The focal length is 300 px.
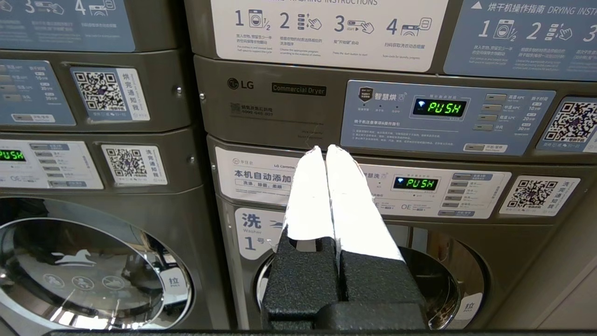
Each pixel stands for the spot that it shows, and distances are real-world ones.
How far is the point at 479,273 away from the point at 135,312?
0.863 meters

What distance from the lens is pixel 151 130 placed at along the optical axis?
19.90 inches

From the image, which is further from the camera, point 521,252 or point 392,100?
point 521,252

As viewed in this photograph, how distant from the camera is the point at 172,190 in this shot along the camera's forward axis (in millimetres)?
582

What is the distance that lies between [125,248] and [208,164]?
11.82 inches

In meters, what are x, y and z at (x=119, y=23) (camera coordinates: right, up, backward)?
(-0.244, 0.197, -0.410)

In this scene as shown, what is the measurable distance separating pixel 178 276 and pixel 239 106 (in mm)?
493

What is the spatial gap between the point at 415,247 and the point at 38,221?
0.782m

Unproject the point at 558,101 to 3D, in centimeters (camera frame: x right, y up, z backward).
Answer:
(35.6, 9.2, -41.4)

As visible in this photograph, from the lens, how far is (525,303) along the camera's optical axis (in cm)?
70.9

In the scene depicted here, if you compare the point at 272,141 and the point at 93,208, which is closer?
the point at 272,141

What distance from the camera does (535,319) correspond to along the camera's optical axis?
697 millimetres

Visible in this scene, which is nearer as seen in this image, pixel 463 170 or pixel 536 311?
pixel 463 170

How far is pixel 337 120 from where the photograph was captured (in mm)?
441

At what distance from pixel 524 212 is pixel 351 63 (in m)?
0.429

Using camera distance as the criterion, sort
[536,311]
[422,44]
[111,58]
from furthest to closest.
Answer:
[536,311]
[111,58]
[422,44]

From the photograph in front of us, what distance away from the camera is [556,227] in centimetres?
58.0

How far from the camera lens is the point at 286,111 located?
442mm

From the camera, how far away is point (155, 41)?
435 millimetres

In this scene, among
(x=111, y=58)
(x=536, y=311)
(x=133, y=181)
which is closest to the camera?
(x=111, y=58)

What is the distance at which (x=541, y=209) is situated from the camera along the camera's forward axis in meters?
0.541

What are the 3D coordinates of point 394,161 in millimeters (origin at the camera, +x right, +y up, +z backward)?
(147, 11, -473)

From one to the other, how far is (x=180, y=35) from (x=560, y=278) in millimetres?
857
